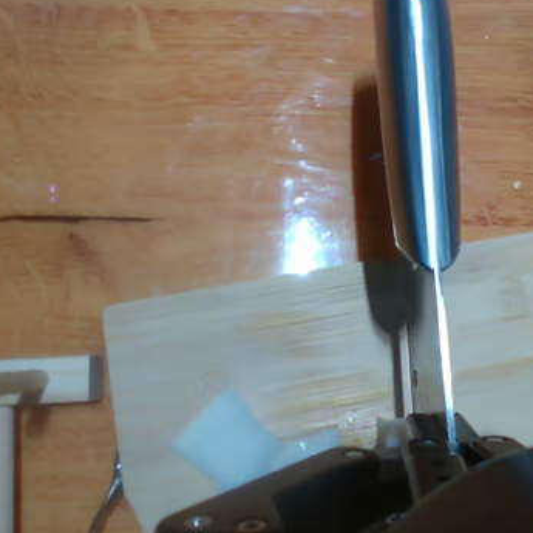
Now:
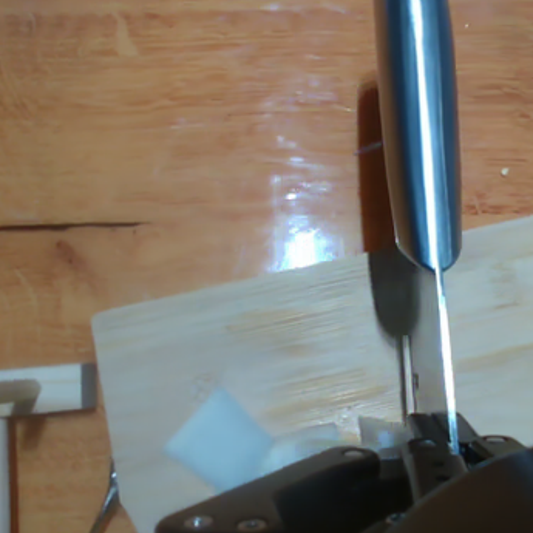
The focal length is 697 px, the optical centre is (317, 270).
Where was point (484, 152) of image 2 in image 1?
[497, 164]
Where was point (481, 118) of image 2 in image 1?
[495, 130]
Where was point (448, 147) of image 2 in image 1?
moved
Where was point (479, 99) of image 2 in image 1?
[495, 111]
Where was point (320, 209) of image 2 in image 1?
[331, 213]
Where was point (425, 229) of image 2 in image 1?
moved
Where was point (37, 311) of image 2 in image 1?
[47, 302]
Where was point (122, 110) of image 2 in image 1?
[139, 105]
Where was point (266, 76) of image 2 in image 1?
[284, 78]
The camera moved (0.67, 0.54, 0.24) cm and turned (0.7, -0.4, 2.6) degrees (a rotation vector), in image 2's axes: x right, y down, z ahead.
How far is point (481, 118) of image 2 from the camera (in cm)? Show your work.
Same point in image 1: (495, 130)
Lens distortion: small
Without the rotation = (495, 130) rotated by (-0.7, 0.4, -2.6) degrees = (493, 131)
Disparity in y = 131 − 118 = 13 px
Pixels from centre = 131 − 270 = -139 px
Depth = (focal length × move down − pixels from centre × move ahead) / disparity = (697 × 0.54 − (-139) × 0.24) / 13 = (376.38 − (-33.36)) / 13 = 409.74 / 13 = 31.5 cm
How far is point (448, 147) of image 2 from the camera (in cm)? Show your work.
Same point in image 1: it moved, so can't triangulate
Depth by eye ≈ 18.7 cm
